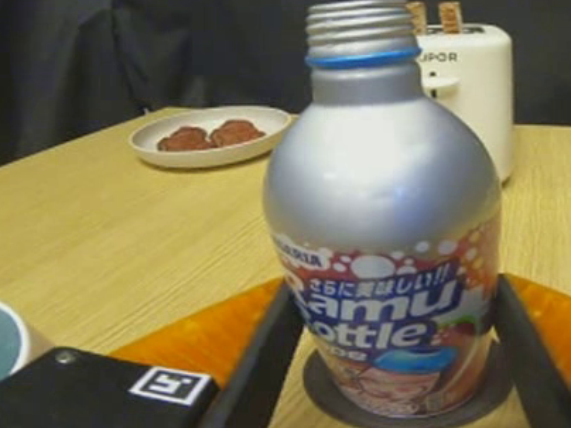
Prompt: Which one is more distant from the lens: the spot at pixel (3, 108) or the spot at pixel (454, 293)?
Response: That would be the spot at pixel (3, 108).

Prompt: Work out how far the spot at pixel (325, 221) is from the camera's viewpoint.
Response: Roughly 10.9 cm.

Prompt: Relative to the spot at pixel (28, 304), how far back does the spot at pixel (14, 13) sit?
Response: That's about 42.3 cm.

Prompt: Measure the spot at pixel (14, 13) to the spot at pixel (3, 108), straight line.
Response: It comes to 21.5 cm.

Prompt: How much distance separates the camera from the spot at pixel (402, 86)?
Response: Maybe 10.5 cm.

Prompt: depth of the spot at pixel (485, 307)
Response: It's 13.1 cm away.

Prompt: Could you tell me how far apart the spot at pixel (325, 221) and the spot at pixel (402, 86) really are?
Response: Around 4.1 cm.

